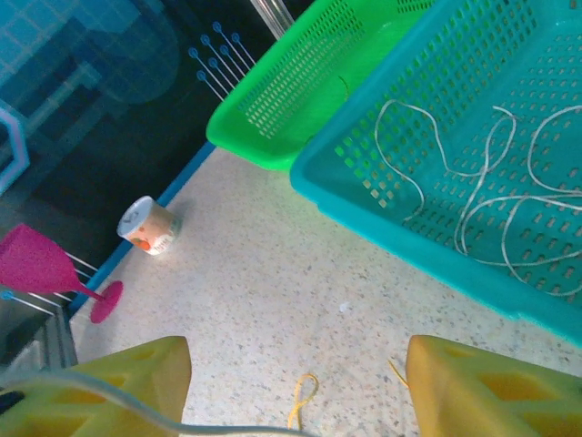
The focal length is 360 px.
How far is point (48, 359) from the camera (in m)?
0.575
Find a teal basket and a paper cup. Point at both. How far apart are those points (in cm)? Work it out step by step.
Teal basket: pixel (476, 55), depth ≈ 33.4 cm
Paper cup: pixel (146, 225), depth ≈ 52.7 cm
Gap across the image ≈ 42.2 cm
Depth gap = 52.7 − 33.4 = 19.3 cm
Distance = √(gap across the image² + depth gap²) = √(42.2² + 19.3²) = 46.4 cm
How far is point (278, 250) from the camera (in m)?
0.408
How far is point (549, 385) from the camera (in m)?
0.065
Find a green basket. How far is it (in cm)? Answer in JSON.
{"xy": [297, 86], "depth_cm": 54.0}
